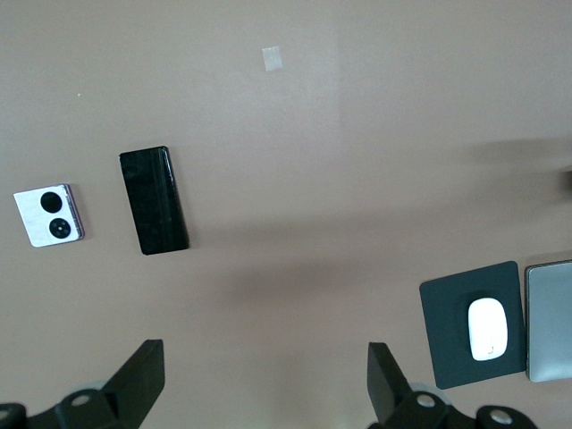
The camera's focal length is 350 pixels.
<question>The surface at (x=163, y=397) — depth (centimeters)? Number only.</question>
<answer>59.0</answer>
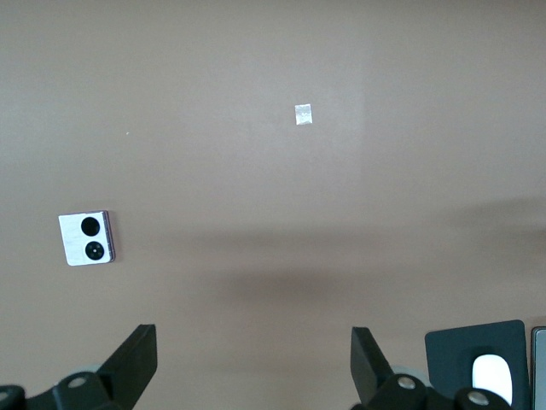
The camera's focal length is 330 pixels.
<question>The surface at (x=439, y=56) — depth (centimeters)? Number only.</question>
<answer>49.1</answer>
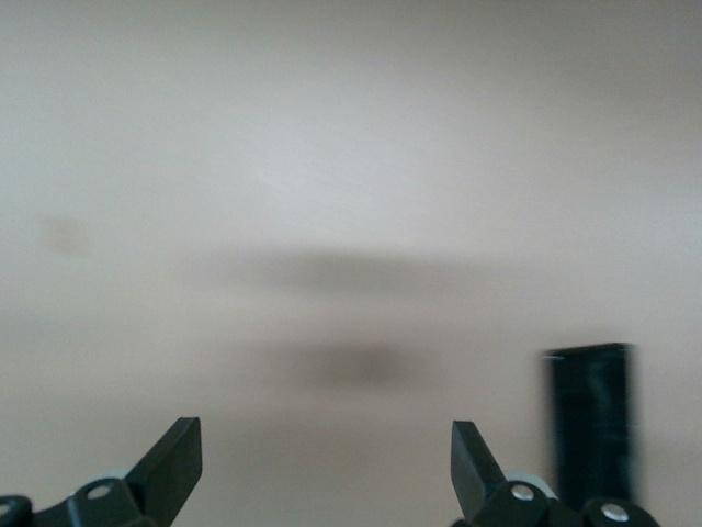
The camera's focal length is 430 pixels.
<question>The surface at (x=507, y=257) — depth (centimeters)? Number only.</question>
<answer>34.7</answer>
